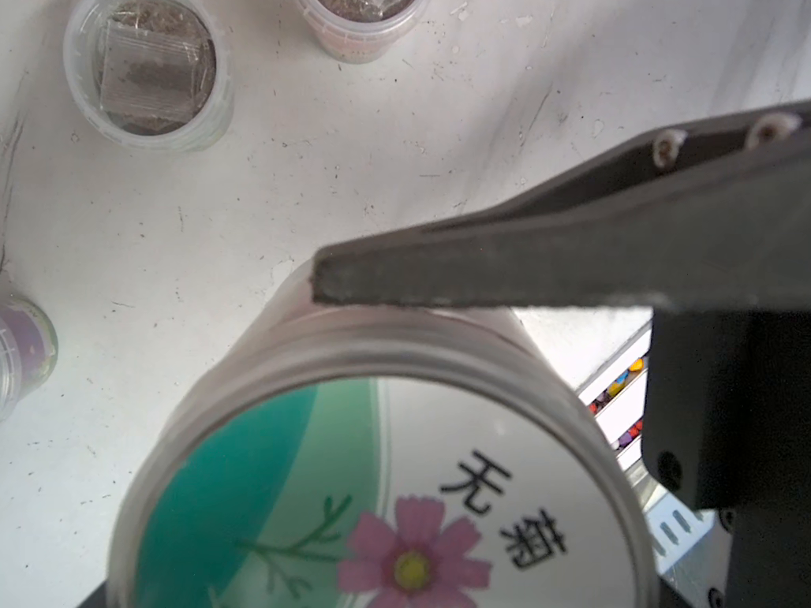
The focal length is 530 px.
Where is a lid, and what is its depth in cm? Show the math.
Pixel: (380, 591)
Opposite edges: (111, 576), (642, 576)
Size in pixels = 642 - 111 = 531 px
Actual size ~ 7.7 cm
Depth = focal length * actual size / size in pixels = 530 * 7.7 / 531 = 7.7 cm
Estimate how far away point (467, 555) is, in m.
0.075
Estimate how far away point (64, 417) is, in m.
0.301
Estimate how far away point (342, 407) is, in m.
0.070
